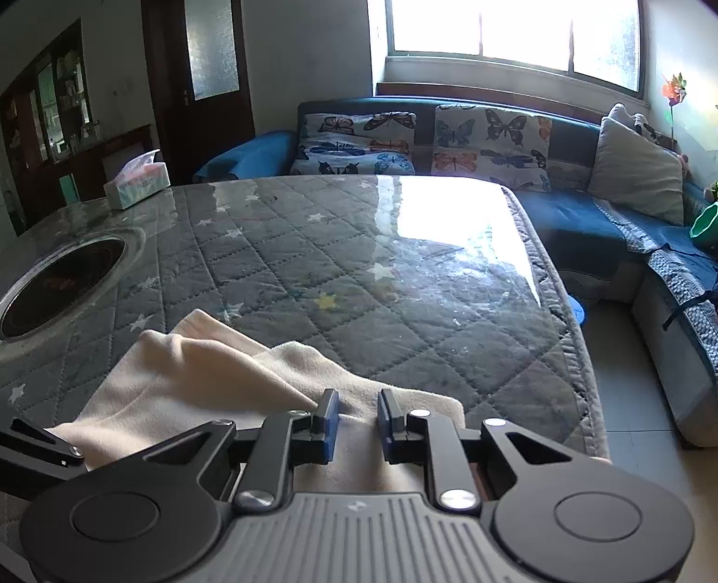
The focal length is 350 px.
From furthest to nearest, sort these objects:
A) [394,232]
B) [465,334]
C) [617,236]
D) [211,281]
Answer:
1. [617,236]
2. [394,232]
3. [211,281]
4. [465,334]

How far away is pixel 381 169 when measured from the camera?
5.172 feet

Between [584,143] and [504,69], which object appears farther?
[504,69]

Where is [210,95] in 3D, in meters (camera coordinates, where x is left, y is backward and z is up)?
(1.173, -2.241, 1.586)

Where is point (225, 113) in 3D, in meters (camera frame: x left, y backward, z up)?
(0.969, -2.160, 1.326)

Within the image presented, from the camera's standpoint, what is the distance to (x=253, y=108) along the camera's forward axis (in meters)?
1.937

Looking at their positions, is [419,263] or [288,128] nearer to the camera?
[419,263]

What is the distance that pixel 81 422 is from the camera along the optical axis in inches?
5.56

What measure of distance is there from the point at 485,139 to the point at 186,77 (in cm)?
226.9

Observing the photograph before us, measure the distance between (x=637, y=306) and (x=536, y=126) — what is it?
1.022 metres

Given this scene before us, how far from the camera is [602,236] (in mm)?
1117

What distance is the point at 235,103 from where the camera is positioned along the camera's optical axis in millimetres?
2104

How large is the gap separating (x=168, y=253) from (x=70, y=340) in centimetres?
16.7

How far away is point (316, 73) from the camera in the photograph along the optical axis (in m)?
1.756

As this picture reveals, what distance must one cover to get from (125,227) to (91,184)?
2.977m

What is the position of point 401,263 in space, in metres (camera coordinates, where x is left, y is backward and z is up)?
(-0.040, -0.319, 0.026)

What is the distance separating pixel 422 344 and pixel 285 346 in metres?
0.093

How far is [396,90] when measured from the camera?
1907 mm

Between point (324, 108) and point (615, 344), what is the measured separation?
1.865 meters

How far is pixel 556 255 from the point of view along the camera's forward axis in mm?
1216

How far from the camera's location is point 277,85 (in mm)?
1831

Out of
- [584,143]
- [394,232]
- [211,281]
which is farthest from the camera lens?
[584,143]
